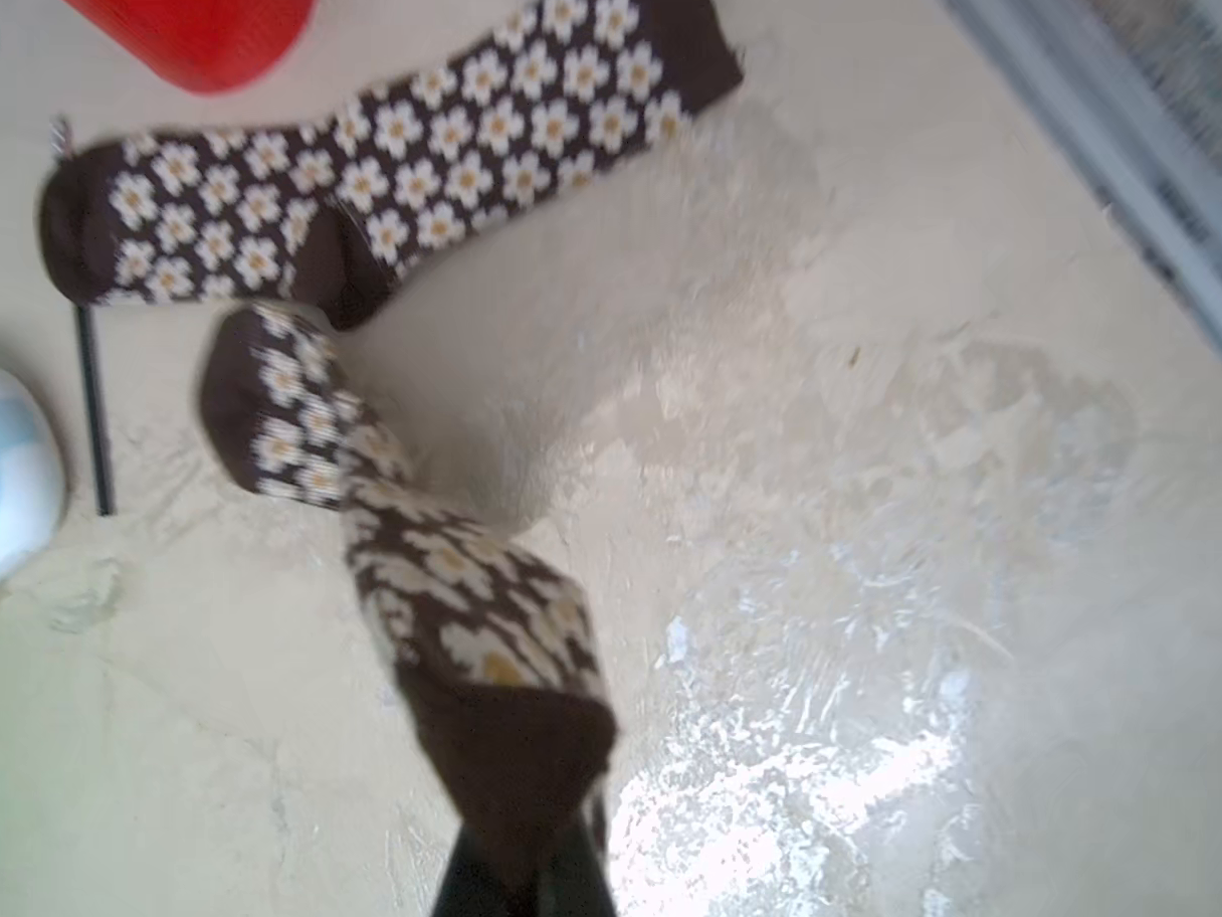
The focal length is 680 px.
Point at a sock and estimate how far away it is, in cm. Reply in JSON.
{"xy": [314, 211], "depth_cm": 30.9}
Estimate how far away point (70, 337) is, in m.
0.34
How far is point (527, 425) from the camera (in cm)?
28.7
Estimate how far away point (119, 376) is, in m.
0.33
